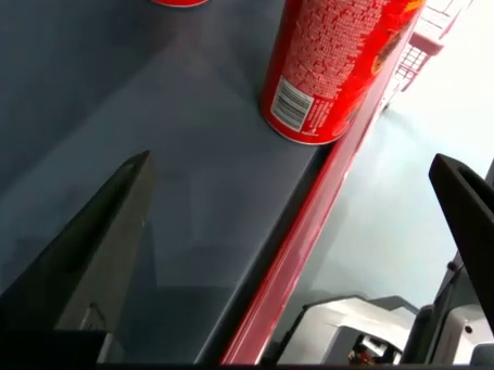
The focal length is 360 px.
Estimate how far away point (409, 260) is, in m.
1.23
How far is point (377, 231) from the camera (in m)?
1.27
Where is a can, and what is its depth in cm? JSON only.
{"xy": [347, 17], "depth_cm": 16.2}
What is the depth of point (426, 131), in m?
1.52
